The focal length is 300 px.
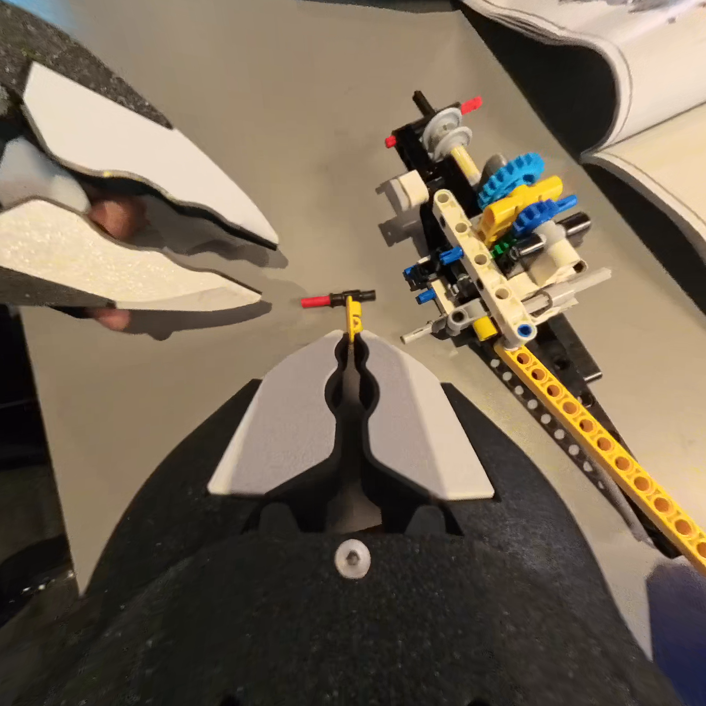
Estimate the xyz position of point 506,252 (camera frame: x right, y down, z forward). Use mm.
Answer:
(54, -35, 104)

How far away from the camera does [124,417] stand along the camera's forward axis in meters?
0.165

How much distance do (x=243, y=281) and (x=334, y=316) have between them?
2.37 inches

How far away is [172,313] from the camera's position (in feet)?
0.578

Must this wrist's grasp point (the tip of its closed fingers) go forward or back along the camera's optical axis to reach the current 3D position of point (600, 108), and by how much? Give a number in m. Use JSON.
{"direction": "forward", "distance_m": 0.021}

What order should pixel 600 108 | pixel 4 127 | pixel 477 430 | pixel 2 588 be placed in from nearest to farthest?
pixel 477 430
pixel 4 127
pixel 2 588
pixel 600 108

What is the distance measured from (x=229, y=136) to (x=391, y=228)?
134mm

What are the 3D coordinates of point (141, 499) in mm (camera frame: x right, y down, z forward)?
(-44, 30, 61)

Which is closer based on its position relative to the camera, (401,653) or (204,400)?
(401,653)

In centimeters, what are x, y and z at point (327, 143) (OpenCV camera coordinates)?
(-1.6, -13.3, 18.8)

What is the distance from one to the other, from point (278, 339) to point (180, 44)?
257mm

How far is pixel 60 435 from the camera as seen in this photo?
0.168 meters

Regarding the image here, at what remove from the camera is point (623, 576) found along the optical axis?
11.7 centimetres

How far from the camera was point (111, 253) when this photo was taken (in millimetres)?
112

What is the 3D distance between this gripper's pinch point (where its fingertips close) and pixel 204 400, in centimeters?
8.9

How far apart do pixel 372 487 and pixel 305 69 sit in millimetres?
266

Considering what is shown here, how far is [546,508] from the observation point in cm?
6.2

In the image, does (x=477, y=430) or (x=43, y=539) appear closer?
(x=477, y=430)

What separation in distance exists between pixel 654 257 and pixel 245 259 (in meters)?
0.213

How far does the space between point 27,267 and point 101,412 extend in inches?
3.73

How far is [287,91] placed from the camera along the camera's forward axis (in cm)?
20.2

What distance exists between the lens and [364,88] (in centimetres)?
19.3

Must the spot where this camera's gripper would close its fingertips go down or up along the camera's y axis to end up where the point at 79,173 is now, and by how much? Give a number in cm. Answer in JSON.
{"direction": "up", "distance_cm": 5.7}

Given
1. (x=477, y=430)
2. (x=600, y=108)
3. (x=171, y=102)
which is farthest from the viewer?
(x=171, y=102)

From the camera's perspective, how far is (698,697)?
10.6 cm

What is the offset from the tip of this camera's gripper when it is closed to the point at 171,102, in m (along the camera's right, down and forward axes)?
(-0.132, -0.174, 0.072)

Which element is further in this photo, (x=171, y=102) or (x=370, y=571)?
(x=171, y=102)
